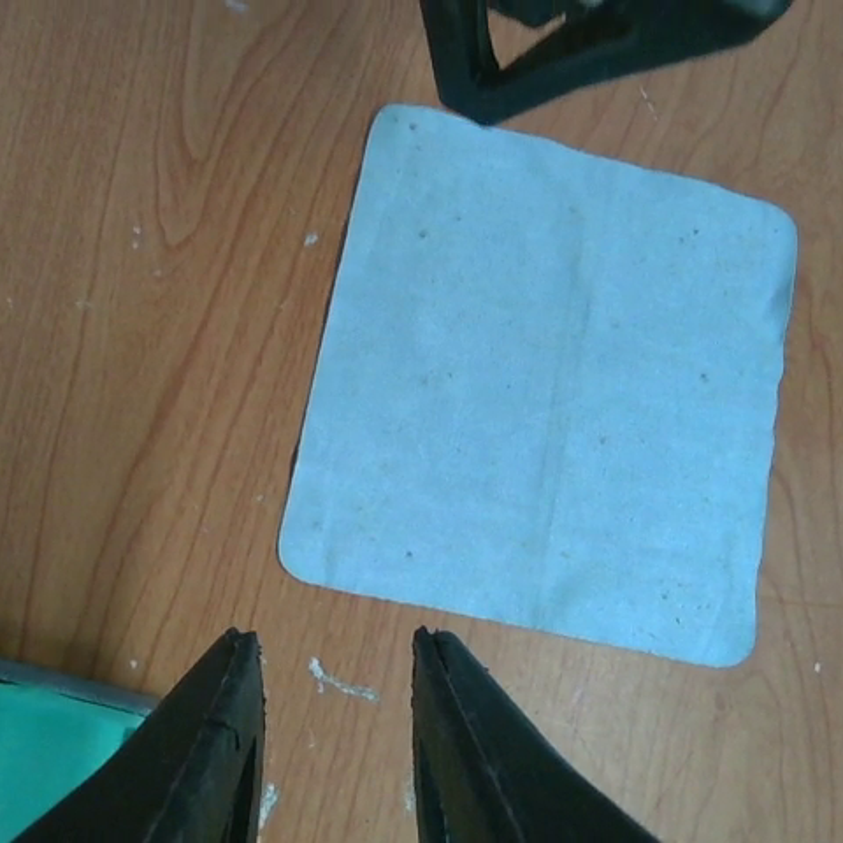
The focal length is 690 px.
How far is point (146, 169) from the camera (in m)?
0.191
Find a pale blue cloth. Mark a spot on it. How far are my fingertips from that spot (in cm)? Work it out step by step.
Where the fingertips would meet: pixel (337, 675), depth ≈ 9.5 cm
Pale blue cloth: pixel (534, 448), depth ≈ 19.2 cm
Ahead = object depth − fingertip depth = 19.2 − 9.5 = 9.7 cm
Right of the fingertips ≈ 5.6 cm
Down from the fingertips ≈ -2.8 cm
Straight-line distance = √(ahead² + right² + down²) = √(9.7² + 5.6² + (-2.8)²) = 11.5 cm
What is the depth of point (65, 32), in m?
0.194
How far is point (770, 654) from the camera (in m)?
0.191
